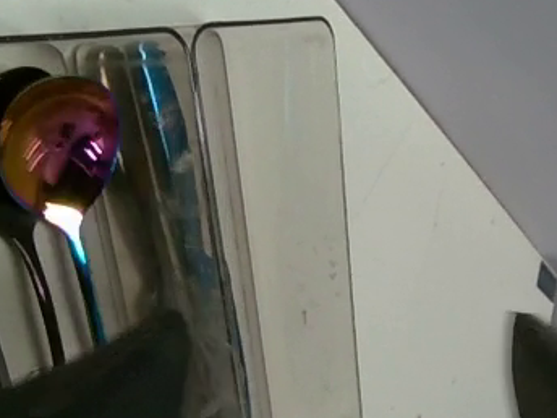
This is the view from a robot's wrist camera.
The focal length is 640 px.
Query: How far forward must the end effector still travel before its fingertips draw even with the black spoon?
Result: Approximately 56 mm
Query: how much to nudge the hand left or right for the black spoon
Result: 114 mm to the left
